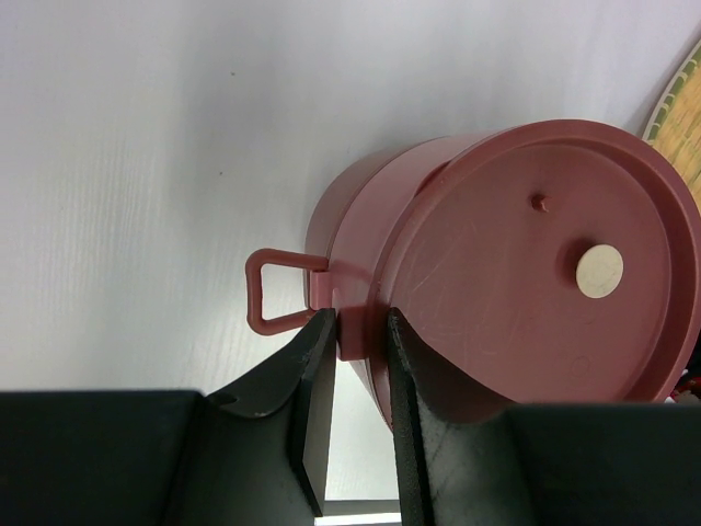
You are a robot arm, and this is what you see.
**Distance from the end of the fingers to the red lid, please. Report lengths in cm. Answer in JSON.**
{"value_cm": 5.6}

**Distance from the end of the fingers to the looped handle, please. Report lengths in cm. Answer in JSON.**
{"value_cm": 5.4}

